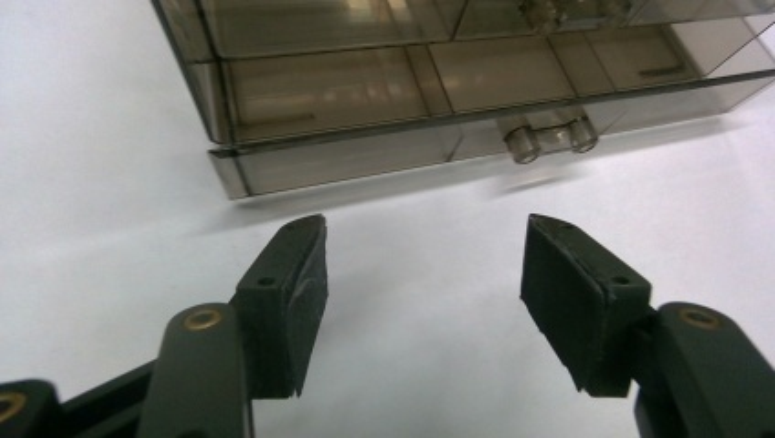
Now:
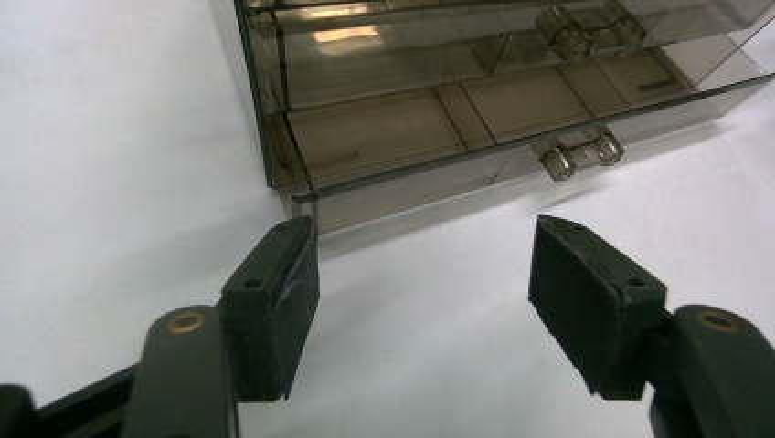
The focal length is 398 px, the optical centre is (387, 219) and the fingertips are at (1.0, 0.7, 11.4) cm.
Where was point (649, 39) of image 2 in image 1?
[649, 14]
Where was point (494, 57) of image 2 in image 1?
[455, 18]
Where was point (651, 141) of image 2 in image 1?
[641, 132]
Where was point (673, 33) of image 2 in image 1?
[691, 10]
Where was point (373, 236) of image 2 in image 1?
[314, 203]
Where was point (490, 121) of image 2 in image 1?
[453, 90]
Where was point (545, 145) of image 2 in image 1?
[511, 123]
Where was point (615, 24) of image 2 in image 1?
out of view
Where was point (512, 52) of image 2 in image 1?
[476, 13]
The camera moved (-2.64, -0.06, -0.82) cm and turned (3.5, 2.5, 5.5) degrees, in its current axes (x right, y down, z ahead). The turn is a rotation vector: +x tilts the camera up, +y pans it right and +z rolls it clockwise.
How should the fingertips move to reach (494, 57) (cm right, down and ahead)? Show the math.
Match in image 1: (455, 18)
Lens distortion: small
Corrected for the turn = (455, 18) rotated by (-3.5, -2.5, -5.5) degrees = (418, 44)
Parallax in x = 418 − 494 = -76 px
Pixels from centre = 418 − 387 = 31 px
Depth = (focal length × move right − pixels from centre × move ahead) ÷ parallax = (398 × (-2.64) − 31 × (-0.82)) ÷ (-76) = (-1050.72 − (-25.42)) ÷ (-76) = -1025.3 ÷ (-76) = 13.5 cm
Right of the camera = (x − centre x) × depth ÷ focal length = (494 − 387) × 13.5 ÷ 398 = 3.6 cm
Down from the camera = (y − centre y) × depth ÷ focal length = (57 − 219) × 13.5 ÷ 398 = -5.5 cm
Offset = (right, down, depth) − fingertips = (3.6, -5.5, 13.5) − (1.0, 0.7, 11.4) = (2.6, -6.2, 2.1) cm
Between the fingers? no
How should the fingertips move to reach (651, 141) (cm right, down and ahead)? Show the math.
Match in image 1: (641, 132)
Lens distortion: small
Corrected for the turn = (641, 132) rotated by (-3.5, -2.5, -5.5) degrees = (606, 137)
Parallax in x = 606 − 651 = -45 px
Pixels from centre = 606 − 387 = 219 px
Depth = (focal length × move right − pixels from centre × move ahead) ÷ parallax = (398 × (-2.64) − 219 × (-0.82)) ÷ (-45) = (-1050.72 − (-179.58)) ÷ (-45) = -871.14 ÷ (-45) = 19.4 cm
Right of the camera = (x − centre x) × depth ÷ focal length = (651 − 387) × 19.4 ÷ 398 = 12.9 cm
Down from the camera = (y − centre y) × depth ÷ focal length = (141 − 219) × 19.4 ÷ 398 = -3.8 cm
Offset = (right, down, depth) − fingertips = (12.9, -3.8, 19.4) − (1.0, 0.7, 11.4) = (11.9, -4.5, 8.0) cm
Between the fingers? no
